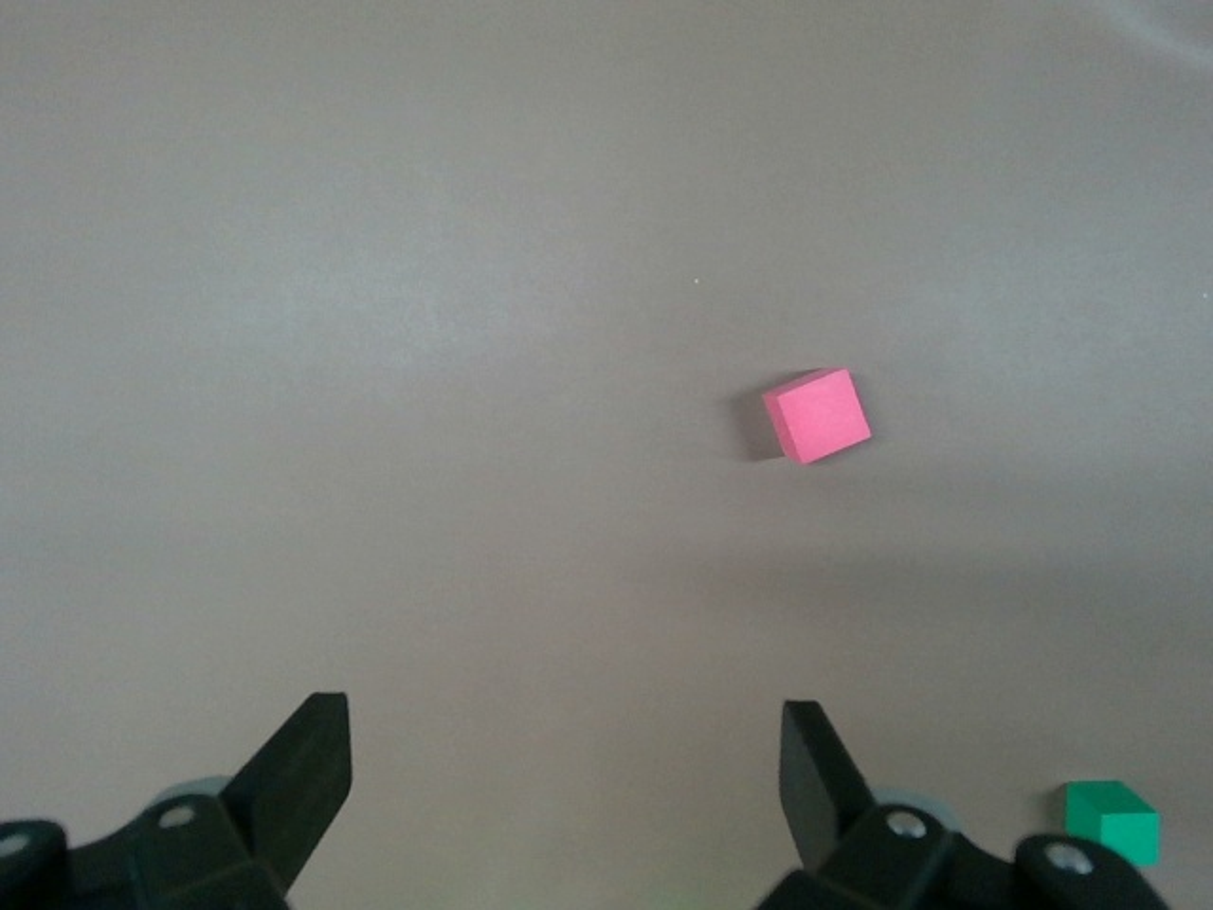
A tray lid slides in from the camera's right side. Which is hidden first: the green cube located at [1105, 814] or the pink cube located at [819, 418]? Answer: the green cube
Suppose the image is rotated so its left edge becomes the top edge. Would the green cube located at [1105, 814] be below or above the pink cube located at [819, 418]? Answer: below
